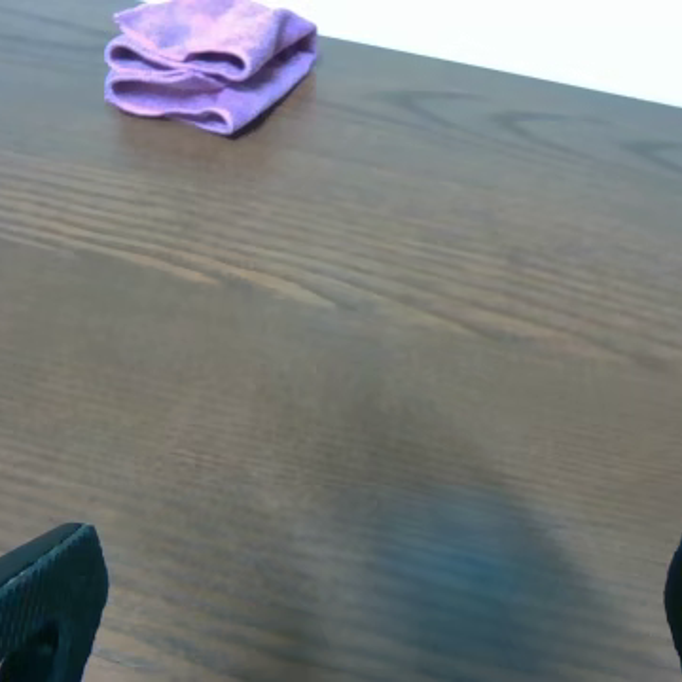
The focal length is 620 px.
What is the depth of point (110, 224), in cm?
34.2
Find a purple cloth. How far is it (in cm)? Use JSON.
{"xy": [207, 57], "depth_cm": 40.5}
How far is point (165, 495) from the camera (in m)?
0.238
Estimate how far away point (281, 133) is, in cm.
43.5
